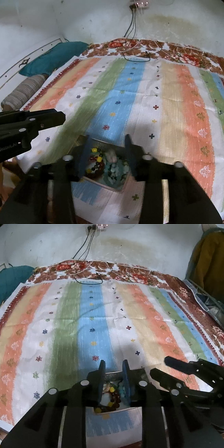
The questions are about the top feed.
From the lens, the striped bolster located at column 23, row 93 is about 51.5 cm away.
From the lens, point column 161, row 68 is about 53.6 cm away.
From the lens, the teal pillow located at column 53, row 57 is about 71.2 cm away.
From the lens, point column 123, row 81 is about 49.2 cm away.
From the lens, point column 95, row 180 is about 22.0 cm away.
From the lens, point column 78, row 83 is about 53.9 cm away.
